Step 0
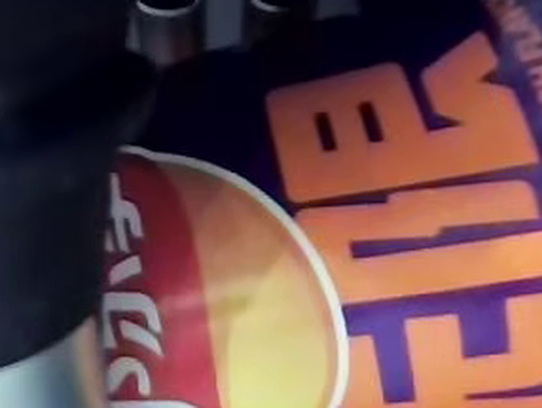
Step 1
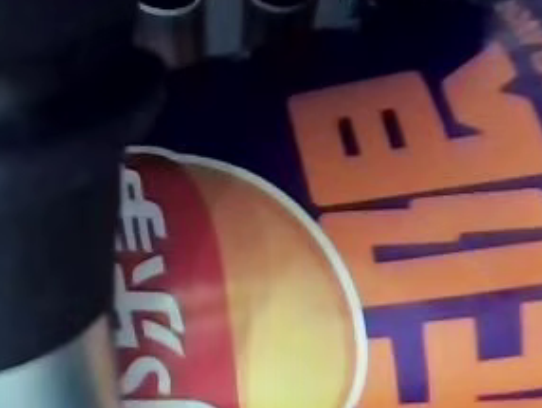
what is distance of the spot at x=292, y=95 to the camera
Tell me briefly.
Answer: Estimated at 83mm.
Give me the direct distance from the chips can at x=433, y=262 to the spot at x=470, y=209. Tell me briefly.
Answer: Just about 8mm.
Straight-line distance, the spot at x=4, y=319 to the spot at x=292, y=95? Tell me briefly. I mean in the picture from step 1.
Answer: Roughly 49mm in a straight line.
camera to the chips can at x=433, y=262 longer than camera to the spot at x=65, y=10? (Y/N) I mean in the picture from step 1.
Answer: Y
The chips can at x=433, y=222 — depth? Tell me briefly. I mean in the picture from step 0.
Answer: It's 83mm away.
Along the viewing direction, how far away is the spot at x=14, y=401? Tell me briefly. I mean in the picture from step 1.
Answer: The depth is 61mm.
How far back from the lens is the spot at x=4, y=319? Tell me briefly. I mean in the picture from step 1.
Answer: The depth is 56mm.
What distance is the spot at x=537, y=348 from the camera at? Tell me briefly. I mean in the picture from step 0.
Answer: 87mm or so.
